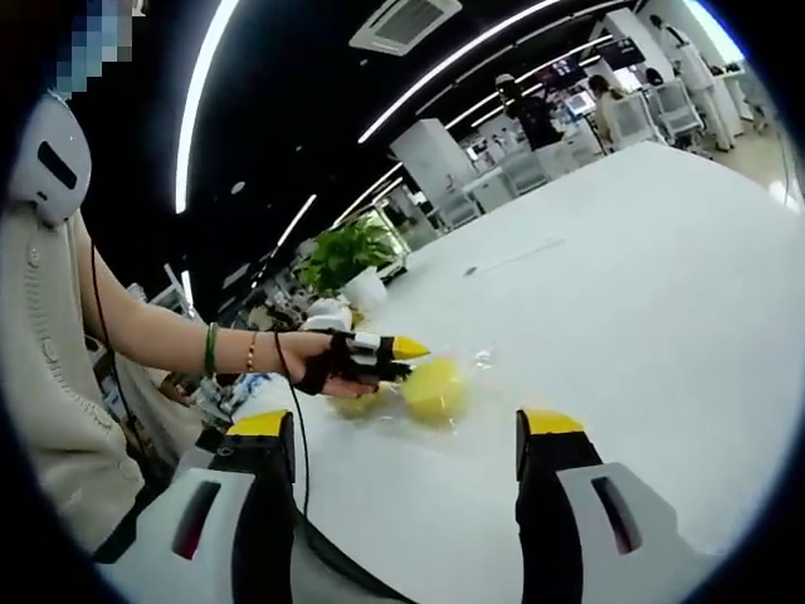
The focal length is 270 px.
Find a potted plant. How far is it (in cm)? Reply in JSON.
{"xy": [342, 264], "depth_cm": 88.5}
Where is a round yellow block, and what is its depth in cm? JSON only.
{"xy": [434, 390], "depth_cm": 27.7}
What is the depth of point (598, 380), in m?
0.184
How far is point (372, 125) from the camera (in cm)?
370.2
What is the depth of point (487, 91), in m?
4.695
